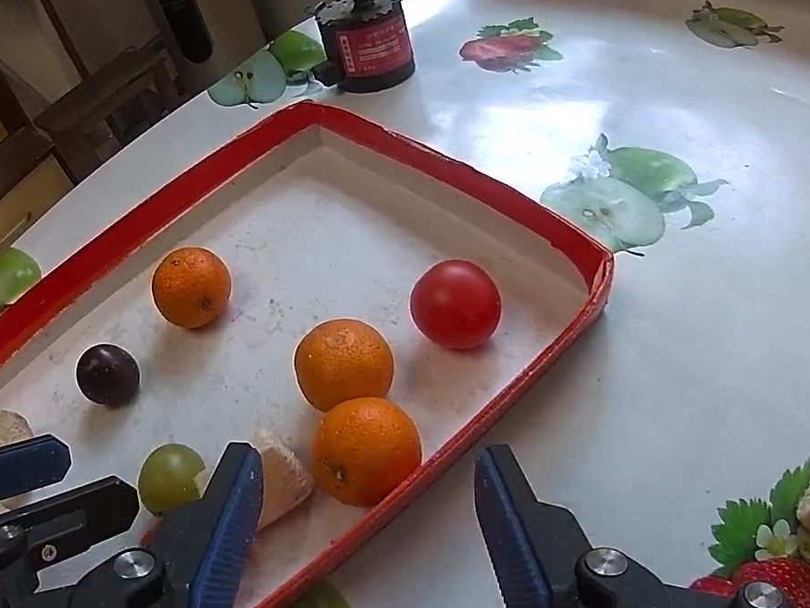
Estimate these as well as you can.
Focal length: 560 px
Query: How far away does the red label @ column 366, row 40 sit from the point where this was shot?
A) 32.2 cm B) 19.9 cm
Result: A) 32.2 cm
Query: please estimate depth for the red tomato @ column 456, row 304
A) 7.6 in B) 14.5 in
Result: A) 7.6 in
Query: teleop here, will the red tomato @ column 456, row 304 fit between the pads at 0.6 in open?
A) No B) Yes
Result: A) No
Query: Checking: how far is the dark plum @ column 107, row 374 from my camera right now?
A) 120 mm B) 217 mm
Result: B) 217 mm
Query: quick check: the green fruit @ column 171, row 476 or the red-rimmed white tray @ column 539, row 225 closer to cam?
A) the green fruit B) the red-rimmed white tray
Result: A) the green fruit
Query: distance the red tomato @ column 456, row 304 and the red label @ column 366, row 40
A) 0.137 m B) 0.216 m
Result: B) 0.216 m
